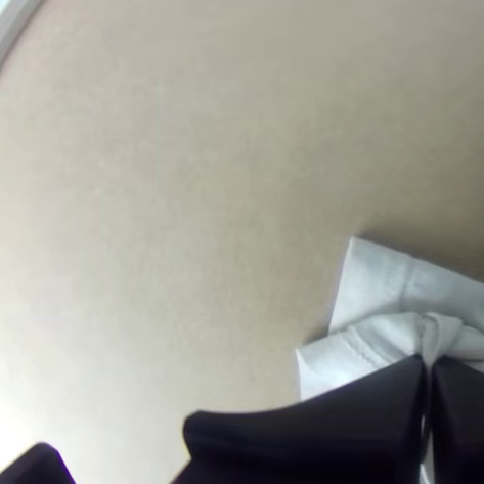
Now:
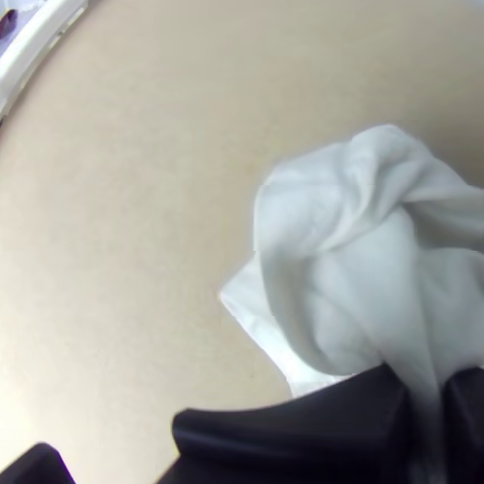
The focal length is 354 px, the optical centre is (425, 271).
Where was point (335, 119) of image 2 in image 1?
[249, 225]
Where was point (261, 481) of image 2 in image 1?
on the gripper
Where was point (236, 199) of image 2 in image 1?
[130, 367]
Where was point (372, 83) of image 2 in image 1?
[321, 140]
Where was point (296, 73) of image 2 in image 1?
[188, 151]
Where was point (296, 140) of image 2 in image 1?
[190, 275]
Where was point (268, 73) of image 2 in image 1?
[149, 161]
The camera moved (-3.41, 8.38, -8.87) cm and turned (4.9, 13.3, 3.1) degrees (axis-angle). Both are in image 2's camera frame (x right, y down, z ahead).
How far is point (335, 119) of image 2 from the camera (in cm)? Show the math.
Same point in image 1: (249, 225)
Lens distortion: too large to triangulate
Depth ≈ 18.4 cm
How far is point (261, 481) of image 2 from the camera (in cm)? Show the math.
Same point in image 1: it moves with the camera, so can't triangulate
Depth ≈ 3.9 cm
